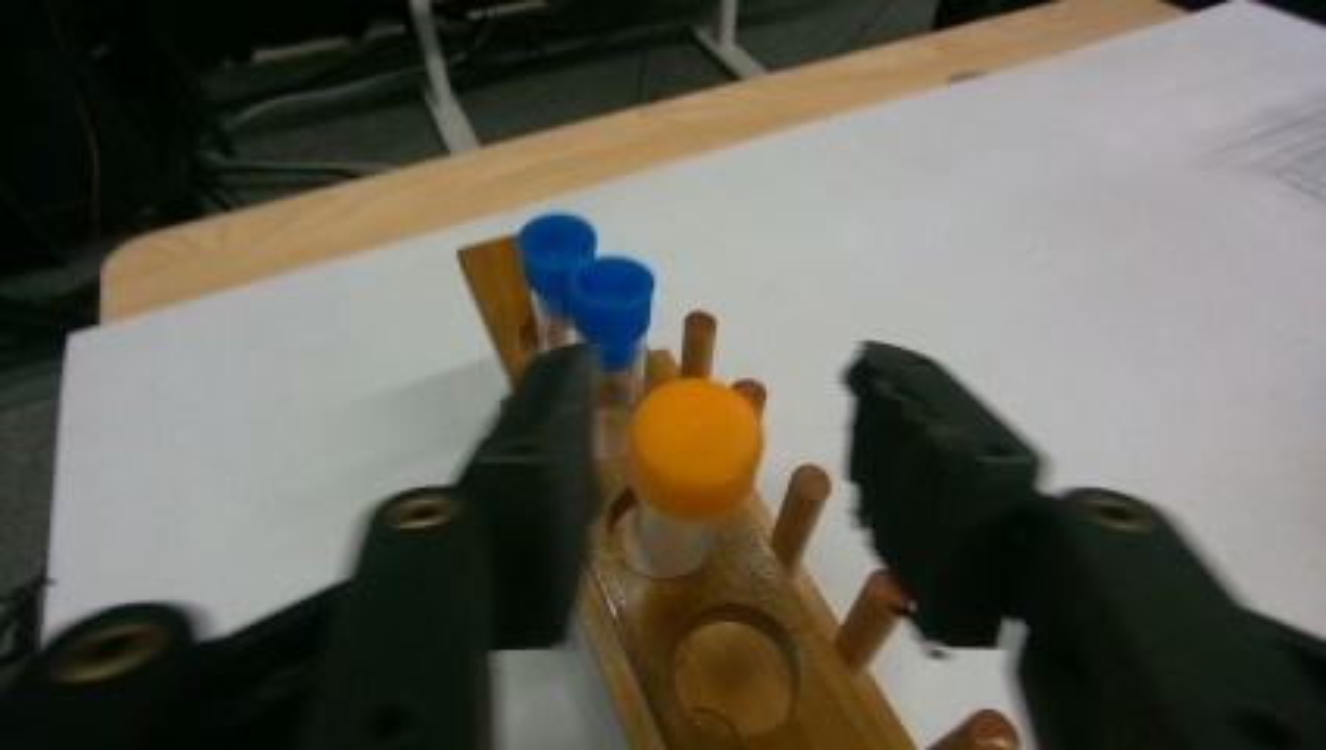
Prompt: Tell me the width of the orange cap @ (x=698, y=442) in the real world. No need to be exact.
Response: 0.02 metres.

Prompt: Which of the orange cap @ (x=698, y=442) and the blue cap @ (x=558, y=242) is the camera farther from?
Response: The blue cap.

